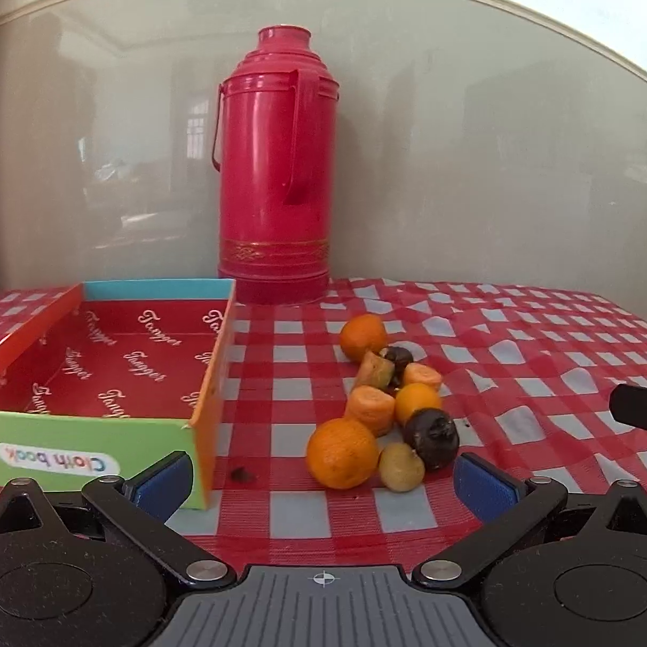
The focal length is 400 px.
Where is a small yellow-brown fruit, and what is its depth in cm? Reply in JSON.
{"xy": [401, 467], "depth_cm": 20.7}
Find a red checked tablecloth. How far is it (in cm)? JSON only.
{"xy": [564, 364], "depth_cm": 36.0}
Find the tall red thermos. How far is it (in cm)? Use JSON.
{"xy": [276, 166], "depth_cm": 41.1}
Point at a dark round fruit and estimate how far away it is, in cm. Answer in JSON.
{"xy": [431, 431], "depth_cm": 22.1}
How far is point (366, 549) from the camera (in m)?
0.178
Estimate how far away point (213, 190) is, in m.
0.555
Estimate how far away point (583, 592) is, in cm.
4.7
